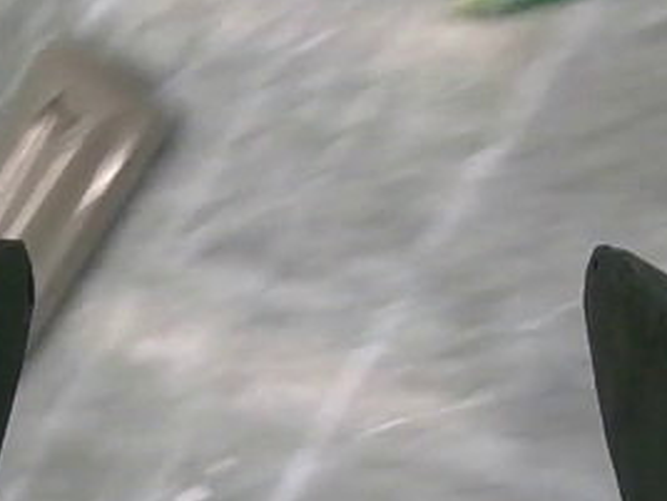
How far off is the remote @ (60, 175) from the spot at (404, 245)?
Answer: about 12.4 cm
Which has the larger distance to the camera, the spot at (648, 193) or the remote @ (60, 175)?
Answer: the remote @ (60, 175)
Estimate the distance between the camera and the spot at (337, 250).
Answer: about 30.5 cm
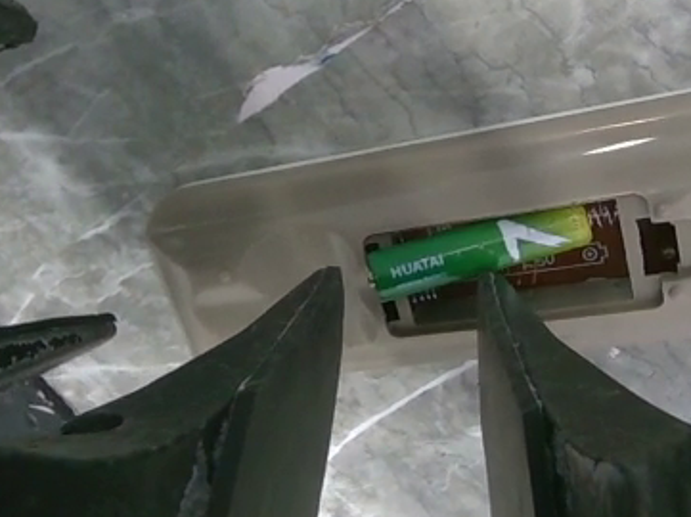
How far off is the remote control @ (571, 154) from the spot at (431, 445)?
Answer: about 9.4 cm
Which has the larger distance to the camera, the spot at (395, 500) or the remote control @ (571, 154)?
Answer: the spot at (395, 500)
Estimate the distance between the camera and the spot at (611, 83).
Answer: about 14.5 cm
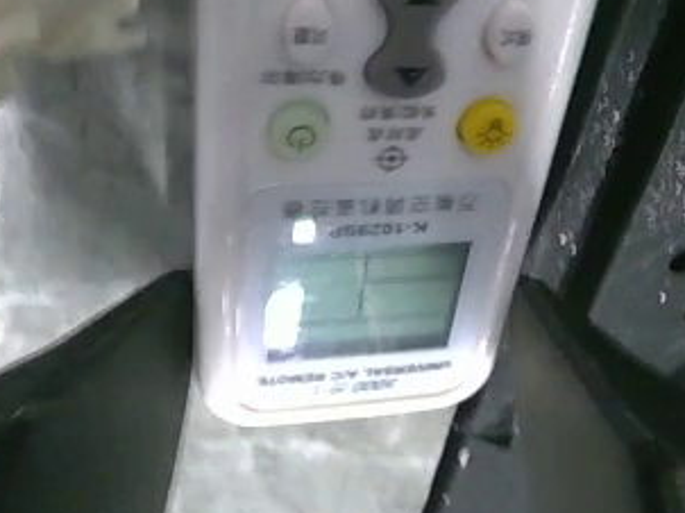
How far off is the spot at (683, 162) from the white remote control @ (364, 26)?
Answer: about 7.5 cm
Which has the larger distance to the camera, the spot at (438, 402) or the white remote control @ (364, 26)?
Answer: the spot at (438, 402)
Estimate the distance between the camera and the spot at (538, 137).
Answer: about 11.7 cm
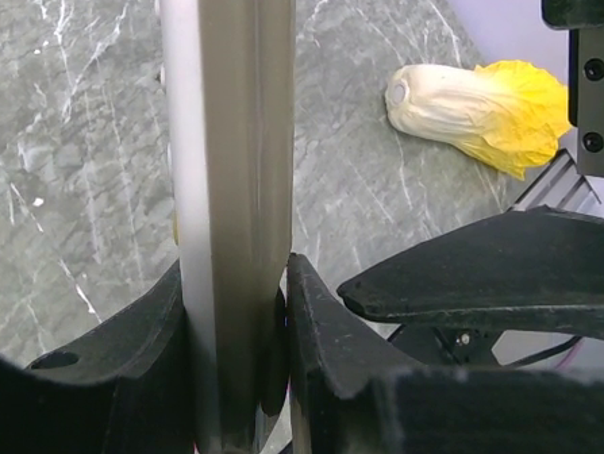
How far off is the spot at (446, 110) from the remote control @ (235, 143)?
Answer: about 49.3 cm
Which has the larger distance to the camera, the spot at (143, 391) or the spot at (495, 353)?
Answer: the spot at (495, 353)
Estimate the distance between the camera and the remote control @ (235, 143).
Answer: about 8.5 cm
